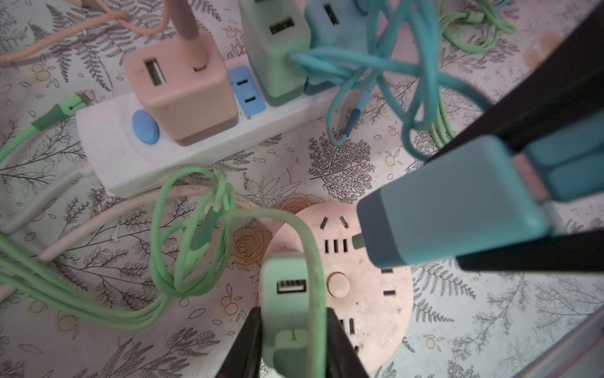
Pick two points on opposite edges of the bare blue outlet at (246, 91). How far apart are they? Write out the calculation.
Physical size ≈ 3.4 cm
Opposite edges: (235, 67), (257, 113)
Size in pixels = √((257 − 235)² + (113 − 67)²) = 51 px
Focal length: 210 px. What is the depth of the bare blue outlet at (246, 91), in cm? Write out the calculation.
Distance from the camera = focal length × physical size ÷ size in pixels = 210 × 3.4 ÷ 51 = 14.0 cm
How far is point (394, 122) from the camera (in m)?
0.194
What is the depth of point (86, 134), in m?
0.124
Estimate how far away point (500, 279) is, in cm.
19.0
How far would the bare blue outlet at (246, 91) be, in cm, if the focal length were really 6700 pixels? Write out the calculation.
Distance from the camera = focal length × physical size ÷ size in pixels = 6700 × 3.4 ÷ 51 = 446.7 cm
